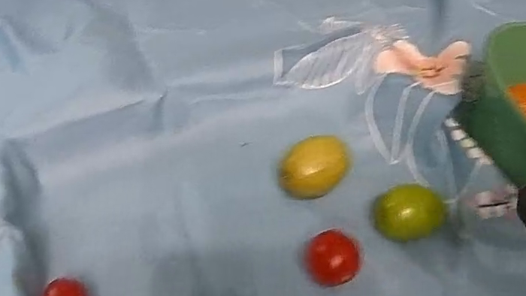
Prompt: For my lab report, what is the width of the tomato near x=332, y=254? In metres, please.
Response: 0.029m

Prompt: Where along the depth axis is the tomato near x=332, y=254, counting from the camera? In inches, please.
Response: 9.2in

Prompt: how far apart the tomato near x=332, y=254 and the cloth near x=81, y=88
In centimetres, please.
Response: 19.4cm

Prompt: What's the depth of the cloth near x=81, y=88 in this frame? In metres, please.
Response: 0.278m

